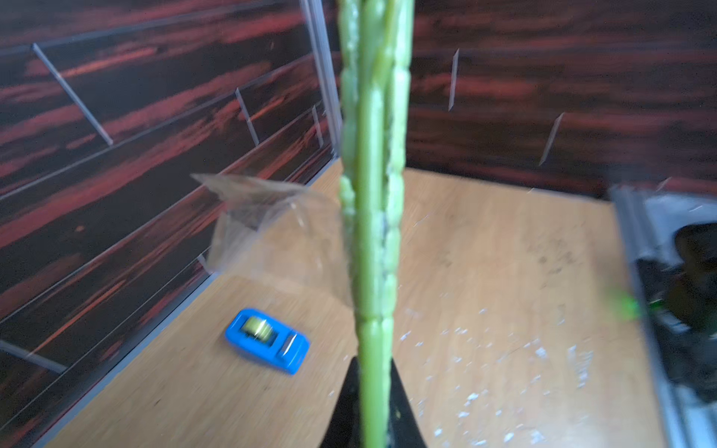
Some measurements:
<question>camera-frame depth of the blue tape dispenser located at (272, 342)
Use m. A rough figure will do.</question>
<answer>Its depth is about 0.36 metres.</answer>
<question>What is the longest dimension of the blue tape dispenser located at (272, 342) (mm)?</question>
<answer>Around 122 millimetres, longest side.</answer>
